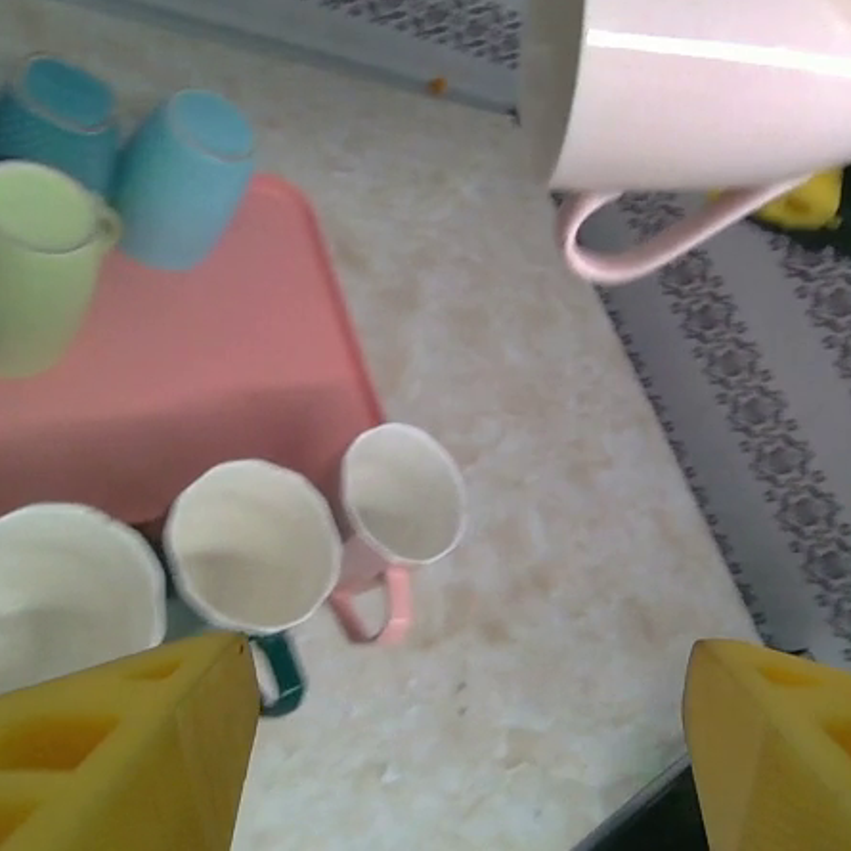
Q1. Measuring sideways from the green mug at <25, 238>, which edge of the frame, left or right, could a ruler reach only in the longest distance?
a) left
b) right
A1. b

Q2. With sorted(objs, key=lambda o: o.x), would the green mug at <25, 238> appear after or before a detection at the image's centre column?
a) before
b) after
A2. a

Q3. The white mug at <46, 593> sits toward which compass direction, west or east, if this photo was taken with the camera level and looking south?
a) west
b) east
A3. b

